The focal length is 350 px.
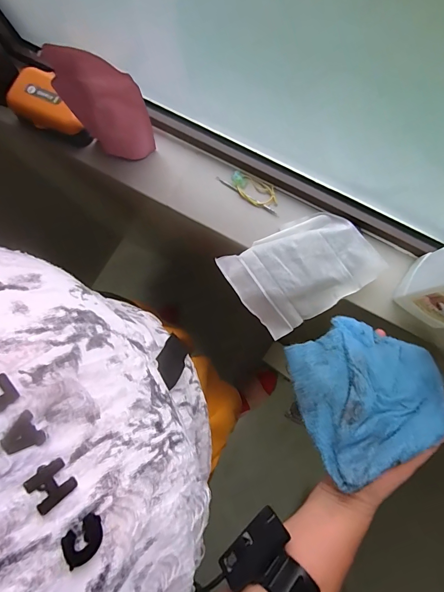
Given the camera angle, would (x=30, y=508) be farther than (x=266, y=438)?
No

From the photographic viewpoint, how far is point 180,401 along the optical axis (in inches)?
14.38

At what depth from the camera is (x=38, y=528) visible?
176 mm

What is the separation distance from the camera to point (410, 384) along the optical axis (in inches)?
15.74

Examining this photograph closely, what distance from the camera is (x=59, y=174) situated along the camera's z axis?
1.117 meters

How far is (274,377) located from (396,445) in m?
1.012

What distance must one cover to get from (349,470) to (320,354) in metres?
0.123

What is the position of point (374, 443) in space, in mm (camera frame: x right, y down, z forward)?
(170, 160, 387)

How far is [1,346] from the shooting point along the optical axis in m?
0.201

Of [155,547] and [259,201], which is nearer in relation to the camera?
[155,547]

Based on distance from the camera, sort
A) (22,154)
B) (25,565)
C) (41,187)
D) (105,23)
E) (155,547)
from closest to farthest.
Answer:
(25,565) → (155,547) → (105,23) → (22,154) → (41,187)

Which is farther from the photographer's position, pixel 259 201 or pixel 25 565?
pixel 259 201

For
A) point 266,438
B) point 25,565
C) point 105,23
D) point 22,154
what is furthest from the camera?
point 266,438

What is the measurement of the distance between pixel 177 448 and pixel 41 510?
0.092 metres

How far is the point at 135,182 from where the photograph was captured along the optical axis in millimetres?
541

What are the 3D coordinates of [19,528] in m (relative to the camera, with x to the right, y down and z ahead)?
(-0.088, 0.101, 0.171)

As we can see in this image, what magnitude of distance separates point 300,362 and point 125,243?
115.6 centimetres

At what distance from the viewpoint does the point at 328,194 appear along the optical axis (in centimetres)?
49.1

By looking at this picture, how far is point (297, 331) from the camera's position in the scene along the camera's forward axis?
20.36 inches

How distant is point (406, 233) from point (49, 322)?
1.504 feet

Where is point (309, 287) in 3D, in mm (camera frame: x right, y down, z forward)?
(127, -15, 490)

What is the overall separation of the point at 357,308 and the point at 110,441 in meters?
0.389

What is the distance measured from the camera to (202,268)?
57.32 inches
